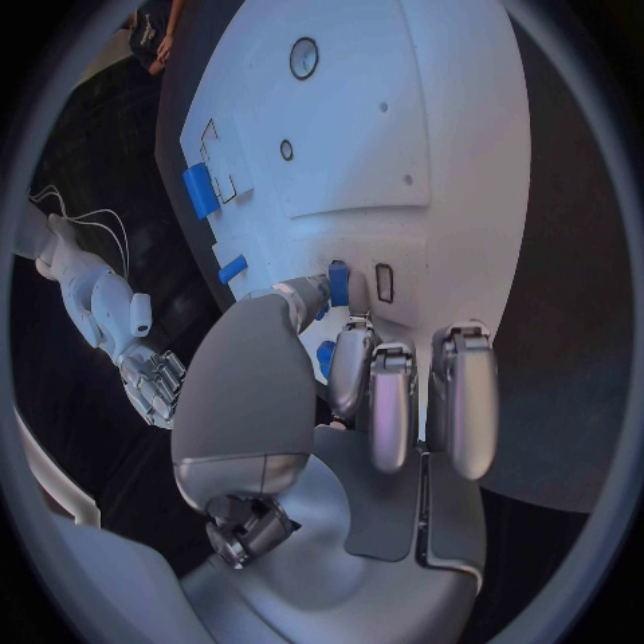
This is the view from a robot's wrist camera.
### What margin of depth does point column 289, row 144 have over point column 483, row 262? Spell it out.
Twenty-six millimetres

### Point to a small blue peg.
column 338, row 283

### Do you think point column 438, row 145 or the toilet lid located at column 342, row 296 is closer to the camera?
Not in frame

